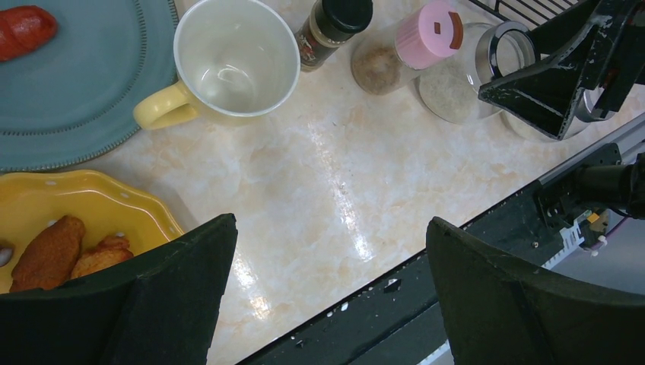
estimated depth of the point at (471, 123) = 42 cm
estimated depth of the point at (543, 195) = 46 cm
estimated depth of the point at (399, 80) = 32 cm
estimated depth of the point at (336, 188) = 35 cm
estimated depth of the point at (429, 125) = 40 cm
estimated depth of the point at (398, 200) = 38 cm
